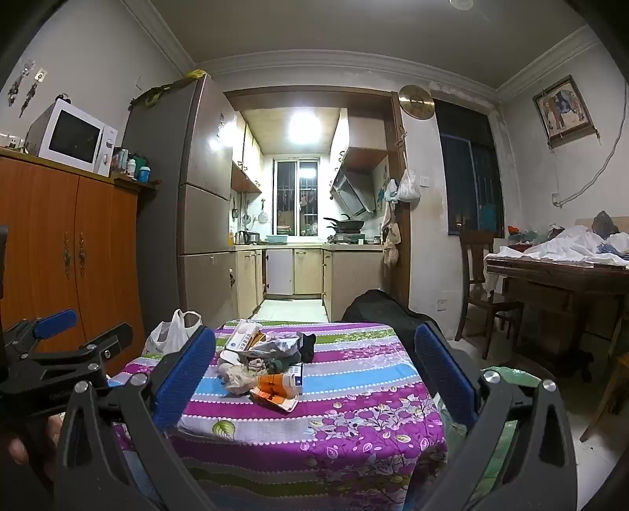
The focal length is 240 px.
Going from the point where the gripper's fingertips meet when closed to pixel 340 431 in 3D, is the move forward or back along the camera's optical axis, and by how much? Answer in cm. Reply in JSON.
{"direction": "forward", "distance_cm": 16.8}

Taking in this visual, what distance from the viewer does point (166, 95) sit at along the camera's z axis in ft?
3.194

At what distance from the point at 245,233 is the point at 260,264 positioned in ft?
2.061

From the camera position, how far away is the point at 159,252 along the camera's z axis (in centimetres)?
101.6

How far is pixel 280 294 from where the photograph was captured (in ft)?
11.334

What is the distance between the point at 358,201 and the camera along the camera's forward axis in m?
2.768

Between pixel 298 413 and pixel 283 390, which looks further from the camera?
pixel 283 390

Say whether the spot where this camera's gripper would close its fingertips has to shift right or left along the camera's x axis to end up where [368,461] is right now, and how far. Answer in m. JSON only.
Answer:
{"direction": "right", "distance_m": 0.071}

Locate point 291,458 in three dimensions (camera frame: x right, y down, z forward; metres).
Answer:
(-0.036, 0.280, 0.252)

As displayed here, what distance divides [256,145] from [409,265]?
8.938ft

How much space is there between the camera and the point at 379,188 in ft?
7.781

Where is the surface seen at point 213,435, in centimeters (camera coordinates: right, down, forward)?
(-15.7, 26.7, 26.9)

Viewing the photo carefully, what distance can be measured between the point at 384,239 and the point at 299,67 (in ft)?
5.721

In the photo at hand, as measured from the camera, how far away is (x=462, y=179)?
1789 mm

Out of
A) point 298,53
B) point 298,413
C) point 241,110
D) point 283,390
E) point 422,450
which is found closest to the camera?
point 422,450

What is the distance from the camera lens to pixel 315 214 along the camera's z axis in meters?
3.974

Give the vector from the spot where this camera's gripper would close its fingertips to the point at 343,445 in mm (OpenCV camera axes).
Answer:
(36, 227, 137)

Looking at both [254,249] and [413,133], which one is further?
[254,249]

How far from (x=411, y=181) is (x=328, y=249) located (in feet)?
3.234

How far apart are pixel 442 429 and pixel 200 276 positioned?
1222 mm

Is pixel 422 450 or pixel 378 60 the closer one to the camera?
pixel 422 450

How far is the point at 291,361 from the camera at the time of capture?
1.493ft

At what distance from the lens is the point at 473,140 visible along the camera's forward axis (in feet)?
5.903

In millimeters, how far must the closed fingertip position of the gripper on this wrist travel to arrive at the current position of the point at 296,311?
2776

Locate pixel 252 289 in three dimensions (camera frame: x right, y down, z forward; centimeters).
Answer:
(-70.2, 31.8, 254.5)

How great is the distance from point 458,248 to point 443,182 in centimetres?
55.6

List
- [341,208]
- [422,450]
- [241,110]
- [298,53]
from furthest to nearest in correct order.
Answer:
[341,208] > [241,110] > [298,53] > [422,450]
